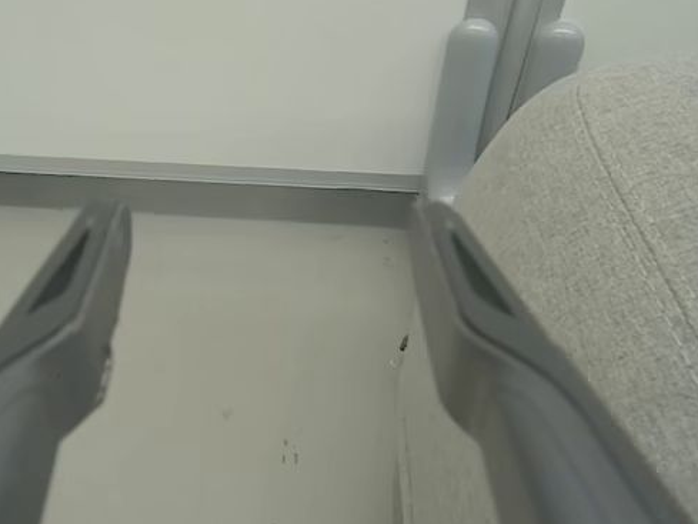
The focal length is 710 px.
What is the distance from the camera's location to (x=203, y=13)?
1.778ft

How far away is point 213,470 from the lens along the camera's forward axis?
1.679ft

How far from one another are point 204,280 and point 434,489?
0.38 metres

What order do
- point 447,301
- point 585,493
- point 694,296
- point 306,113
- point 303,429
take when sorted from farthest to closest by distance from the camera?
point 306,113, point 303,429, point 694,296, point 447,301, point 585,493

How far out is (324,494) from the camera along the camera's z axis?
51.1cm

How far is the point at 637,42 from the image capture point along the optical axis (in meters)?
0.59

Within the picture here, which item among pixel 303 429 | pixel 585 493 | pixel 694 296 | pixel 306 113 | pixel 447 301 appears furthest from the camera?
pixel 306 113

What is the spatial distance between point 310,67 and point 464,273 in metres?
0.51

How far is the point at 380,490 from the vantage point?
1.704 feet

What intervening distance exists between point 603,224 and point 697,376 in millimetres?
65

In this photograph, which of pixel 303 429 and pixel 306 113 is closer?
pixel 303 429

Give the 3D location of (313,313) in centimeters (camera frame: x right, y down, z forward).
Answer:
(-3.2, 4.4, 62.8)

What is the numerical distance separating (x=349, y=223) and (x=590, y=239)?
478 mm

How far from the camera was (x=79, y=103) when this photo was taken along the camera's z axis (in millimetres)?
591

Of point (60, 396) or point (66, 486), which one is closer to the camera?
point (60, 396)

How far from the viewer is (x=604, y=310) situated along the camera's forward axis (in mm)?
228

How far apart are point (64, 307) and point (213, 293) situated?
55.2 centimetres

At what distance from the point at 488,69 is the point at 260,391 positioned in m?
0.32

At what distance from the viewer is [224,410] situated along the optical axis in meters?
0.55

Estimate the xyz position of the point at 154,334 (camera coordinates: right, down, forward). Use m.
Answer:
(-0.164, 0.062, 0.591)

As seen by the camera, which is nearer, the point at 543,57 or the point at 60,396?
the point at 60,396

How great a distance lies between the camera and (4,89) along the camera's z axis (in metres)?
0.58

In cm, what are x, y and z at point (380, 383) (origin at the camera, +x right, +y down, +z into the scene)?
(2.3, 9.4, 58.3)
